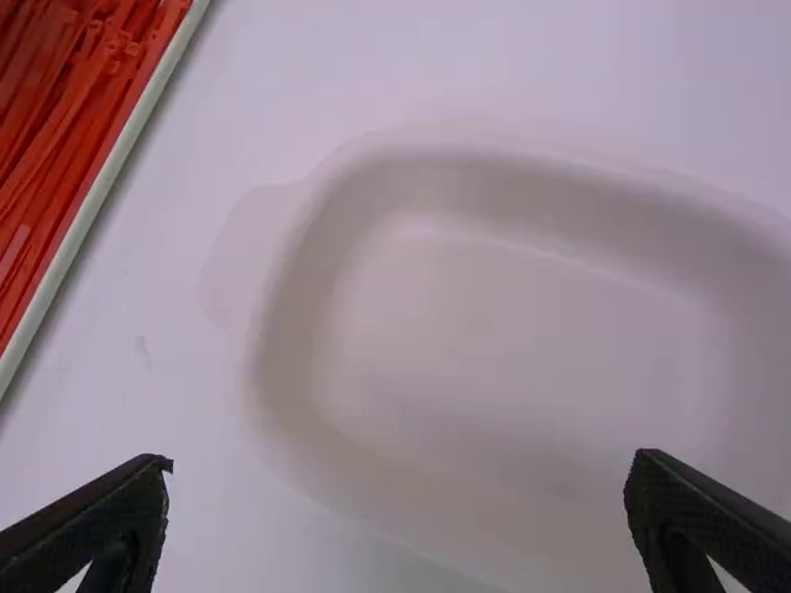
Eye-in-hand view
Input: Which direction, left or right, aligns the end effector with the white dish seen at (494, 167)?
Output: right
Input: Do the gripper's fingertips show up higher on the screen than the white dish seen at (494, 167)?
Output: No.
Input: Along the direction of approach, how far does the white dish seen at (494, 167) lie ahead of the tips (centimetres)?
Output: That'd be 12.5 centimetres.
